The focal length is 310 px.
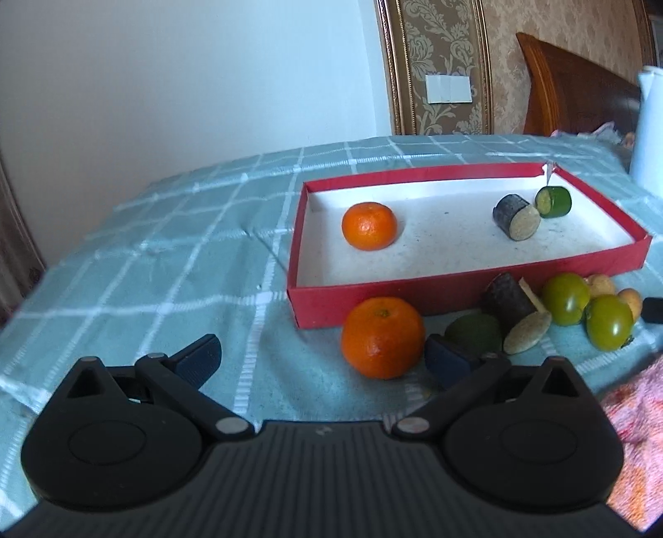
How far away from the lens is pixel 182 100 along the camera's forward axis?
68.9cm

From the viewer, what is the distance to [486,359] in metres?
0.091

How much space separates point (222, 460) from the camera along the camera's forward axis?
1.89 inches

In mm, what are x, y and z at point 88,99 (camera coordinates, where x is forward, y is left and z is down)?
(588, 661, -463)

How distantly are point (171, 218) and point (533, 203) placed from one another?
0.462 metres

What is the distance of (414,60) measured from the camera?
2.315 ft

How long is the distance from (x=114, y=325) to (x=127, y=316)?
0.55 inches

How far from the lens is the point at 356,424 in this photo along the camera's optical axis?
0.202ft

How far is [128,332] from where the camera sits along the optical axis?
20.8 centimetres

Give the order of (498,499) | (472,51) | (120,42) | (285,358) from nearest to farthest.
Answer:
(498,499), (285,358), (120,42), (472,51)

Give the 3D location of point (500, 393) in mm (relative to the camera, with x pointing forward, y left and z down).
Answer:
(81, -56, 41)

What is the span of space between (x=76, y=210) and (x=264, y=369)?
0.950m

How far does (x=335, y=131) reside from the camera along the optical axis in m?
0.844

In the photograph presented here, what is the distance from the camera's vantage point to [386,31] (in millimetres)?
639

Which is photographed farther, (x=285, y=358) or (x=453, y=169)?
(x=453, y=169)

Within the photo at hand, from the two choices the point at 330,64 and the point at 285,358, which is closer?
the point at 285,358

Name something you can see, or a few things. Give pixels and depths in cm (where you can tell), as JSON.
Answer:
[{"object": "red tray", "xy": [414, 295], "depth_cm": 17.1}, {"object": "loose orange", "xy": [382, 337], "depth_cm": 14.0}, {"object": "brown wooden headboard", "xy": [576, 99]}, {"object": "white wall", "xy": [187, 83], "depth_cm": 66.9}]

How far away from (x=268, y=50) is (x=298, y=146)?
29.7 centimetres
